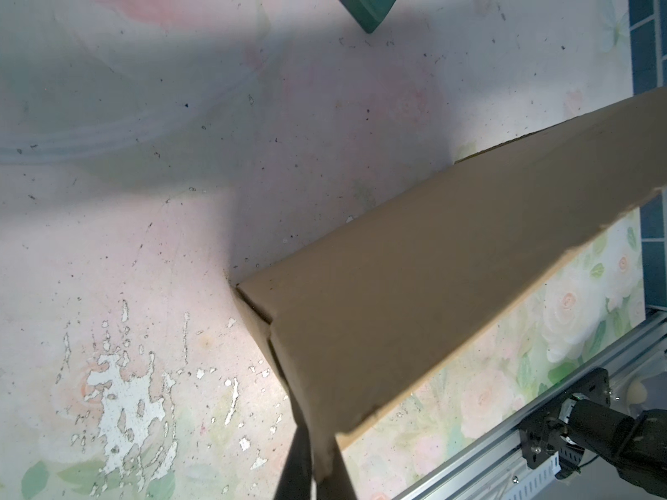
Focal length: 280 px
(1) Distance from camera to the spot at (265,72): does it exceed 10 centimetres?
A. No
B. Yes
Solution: B
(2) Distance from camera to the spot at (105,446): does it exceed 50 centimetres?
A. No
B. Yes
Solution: A
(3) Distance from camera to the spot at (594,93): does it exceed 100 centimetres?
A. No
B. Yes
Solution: A
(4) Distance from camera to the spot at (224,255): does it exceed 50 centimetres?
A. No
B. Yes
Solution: A
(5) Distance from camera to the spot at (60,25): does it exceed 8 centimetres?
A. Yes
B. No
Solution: A
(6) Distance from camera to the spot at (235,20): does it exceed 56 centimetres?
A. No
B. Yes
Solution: A
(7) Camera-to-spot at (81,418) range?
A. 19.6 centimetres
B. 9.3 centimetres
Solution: A
